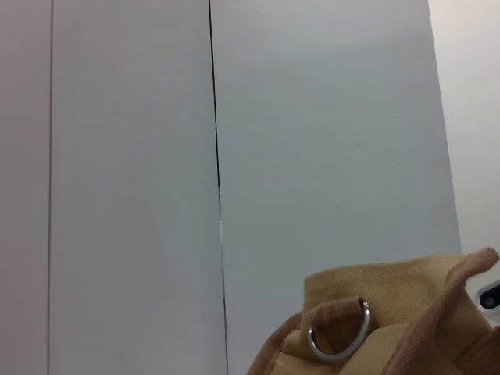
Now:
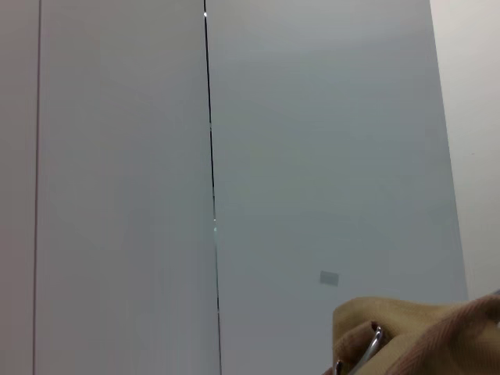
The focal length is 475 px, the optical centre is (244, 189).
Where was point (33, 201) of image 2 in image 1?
[45, 203]
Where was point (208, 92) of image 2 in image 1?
[214, 95]
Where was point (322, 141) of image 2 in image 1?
[324, 141]
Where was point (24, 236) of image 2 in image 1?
[37, 235]
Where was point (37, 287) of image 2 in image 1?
[50, 283]
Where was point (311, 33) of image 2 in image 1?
[313, 36]
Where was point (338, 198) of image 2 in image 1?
[340, 196]
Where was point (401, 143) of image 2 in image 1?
[402, 142]
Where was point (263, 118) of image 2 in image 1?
[267, 119]
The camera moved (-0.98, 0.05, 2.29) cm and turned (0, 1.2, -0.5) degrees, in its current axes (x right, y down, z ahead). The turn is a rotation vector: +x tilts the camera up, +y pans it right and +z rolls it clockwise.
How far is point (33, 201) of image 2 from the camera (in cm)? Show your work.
Same point in image 1: (45, 203)
Lens distortion: small
Corrected for the turn = (45, 203) rotated by (0, -1.2, 0.5) degrees = (33, 201)
Disparity in x = 33 - 33 = 0 px, too small to triangulate
Depth ≈ 48.2 cm
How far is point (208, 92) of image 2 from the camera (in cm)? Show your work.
Same point in image 1: (214, 95)
Lens distortion: small
Corrected for the turn = (214, 95) rotated by (0, -1.2, 0.5) degrees = (205, 95)
Disparity in x = 205 - 208 = -3 px, too small to triangulate
Depth ≈ 91.5 cm
